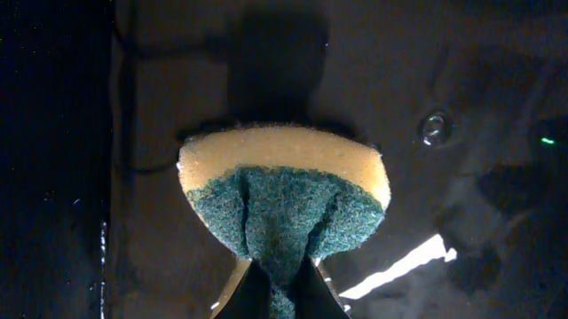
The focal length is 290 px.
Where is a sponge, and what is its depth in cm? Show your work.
Position in the image: (284, 191)
Endpoints: (221, 242), (358, 144)
Size in the image = √((358 − 221)² + (242 − 144)²) = 168 px
Physical size ≈ 5.5 cm
Distance = focal length × physical size ÷ size in the image = 290 × 5.5 ÷ 168 = 9.5 cm
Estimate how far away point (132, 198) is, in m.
0.092
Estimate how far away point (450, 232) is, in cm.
10.5
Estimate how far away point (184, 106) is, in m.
0.084
